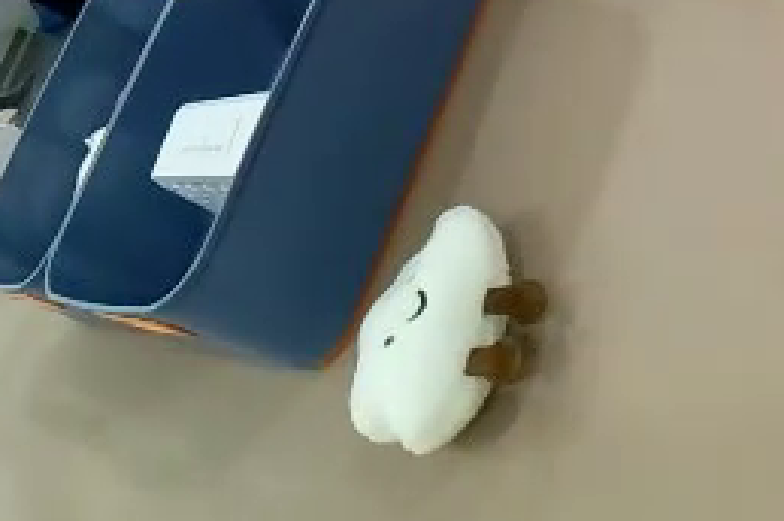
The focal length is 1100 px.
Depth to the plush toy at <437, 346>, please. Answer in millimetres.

About 417 millimetres.

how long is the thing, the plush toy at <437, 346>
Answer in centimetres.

I make the plush toy at <437, 346> about 8.9 centimetres.

